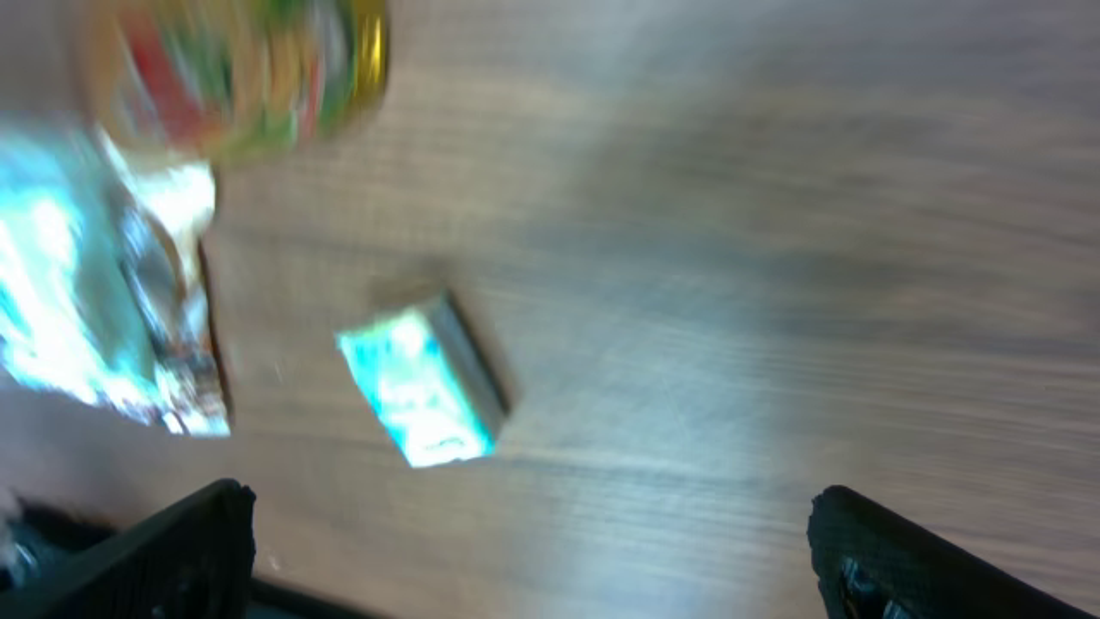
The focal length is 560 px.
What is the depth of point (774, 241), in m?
0.198
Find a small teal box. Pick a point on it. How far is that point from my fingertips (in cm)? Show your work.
Where the fingertips would meet: pixel (544, 511), depth ≈ 9.5 cm
Small teal box: pixel (421, 399), depth ≈ 24.5 cm
Forward = object depth − fingertip depth = 24.5 − 9.5 = 15.0 cm
Right of the fingertips ≈ -5.4 cm
Down from the fingertips ≈ 0.6 cm
Total distance = √(forward² + right² + down²) = √(15.0² + (-5.4)² + 0.6²) = 16.0 cm
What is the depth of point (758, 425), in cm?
23.3
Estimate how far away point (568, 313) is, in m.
0.237
